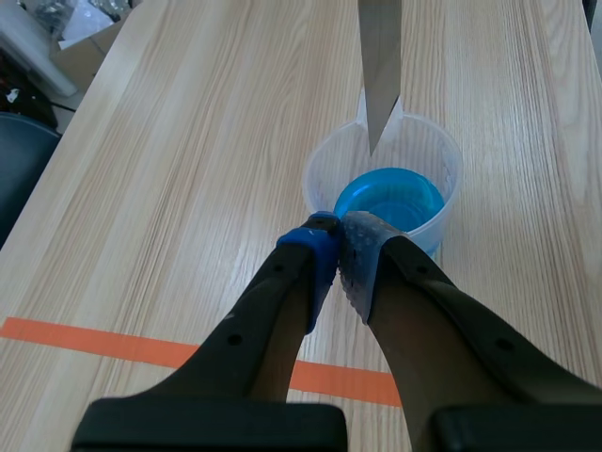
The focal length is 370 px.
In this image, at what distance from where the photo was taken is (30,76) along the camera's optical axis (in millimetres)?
2002

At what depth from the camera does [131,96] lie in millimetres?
496

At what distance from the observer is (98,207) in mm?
413

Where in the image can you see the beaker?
(388, 196)

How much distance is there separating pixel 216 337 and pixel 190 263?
0.286 metres

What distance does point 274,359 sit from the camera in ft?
0.241

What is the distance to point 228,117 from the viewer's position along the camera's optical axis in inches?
16.49

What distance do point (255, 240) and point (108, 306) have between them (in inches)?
6.09

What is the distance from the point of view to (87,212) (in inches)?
16.34

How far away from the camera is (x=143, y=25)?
57.8 centimetres

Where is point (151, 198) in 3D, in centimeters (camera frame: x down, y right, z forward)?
(-3.7, -16.3, 39.5)

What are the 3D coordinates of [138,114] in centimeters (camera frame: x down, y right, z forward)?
(-15.2, -21.2, 47.2)

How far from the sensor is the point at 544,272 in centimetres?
25.1

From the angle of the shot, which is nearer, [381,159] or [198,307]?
[381,159]

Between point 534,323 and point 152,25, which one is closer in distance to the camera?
point 534,323

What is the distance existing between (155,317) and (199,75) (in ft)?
1.025

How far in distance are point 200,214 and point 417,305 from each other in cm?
31.0

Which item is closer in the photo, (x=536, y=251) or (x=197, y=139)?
(x=536, y=251)
